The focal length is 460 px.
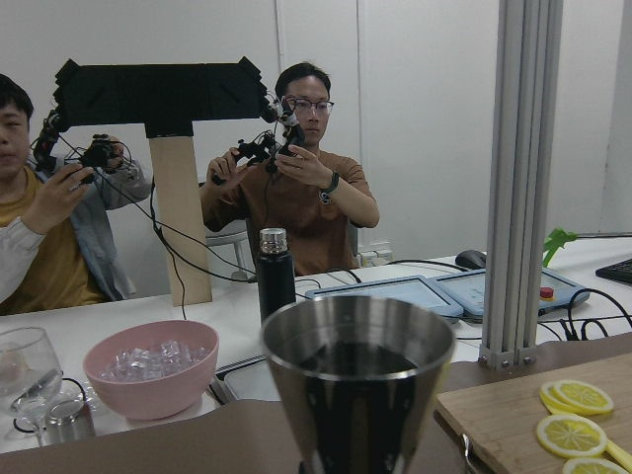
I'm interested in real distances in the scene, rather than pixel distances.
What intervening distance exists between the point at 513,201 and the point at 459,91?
7.602ft

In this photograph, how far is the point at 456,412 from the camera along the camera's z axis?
0.483 metres

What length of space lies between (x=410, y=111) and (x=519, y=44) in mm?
2158

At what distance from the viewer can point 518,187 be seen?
0.527 meters

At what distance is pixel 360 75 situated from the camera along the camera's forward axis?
241.9cm

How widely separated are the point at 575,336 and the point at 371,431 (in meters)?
0.716

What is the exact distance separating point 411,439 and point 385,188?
2.492 metres

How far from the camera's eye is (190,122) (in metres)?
1.008

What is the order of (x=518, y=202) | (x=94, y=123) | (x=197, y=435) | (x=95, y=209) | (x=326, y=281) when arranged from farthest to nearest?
(x=95, y=209) → (x=326, y=281) → (x=94, y=123) → (x=518, y=202) → (x=197, y=435)

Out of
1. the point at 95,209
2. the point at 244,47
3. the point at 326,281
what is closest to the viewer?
the point at 326,281

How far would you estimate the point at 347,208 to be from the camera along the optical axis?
53.59 inches

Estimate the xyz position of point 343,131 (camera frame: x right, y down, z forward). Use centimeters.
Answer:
(14.3, -58.1, 247.0)

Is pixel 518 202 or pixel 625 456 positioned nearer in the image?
pixel 625 456

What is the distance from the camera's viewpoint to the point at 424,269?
126.2cm

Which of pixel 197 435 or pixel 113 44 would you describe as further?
pixel 113 44

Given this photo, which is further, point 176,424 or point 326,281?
point 326,281

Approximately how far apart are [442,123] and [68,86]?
84.12 inches

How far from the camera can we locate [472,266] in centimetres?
125.5

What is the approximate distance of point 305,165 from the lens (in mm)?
1190

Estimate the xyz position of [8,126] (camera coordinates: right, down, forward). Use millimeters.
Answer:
(-711, -261, 1055)

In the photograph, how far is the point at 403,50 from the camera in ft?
8.087

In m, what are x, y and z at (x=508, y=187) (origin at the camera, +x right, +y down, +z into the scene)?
(0.220, -0.060, 0.527)

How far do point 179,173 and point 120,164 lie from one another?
7.91 inches
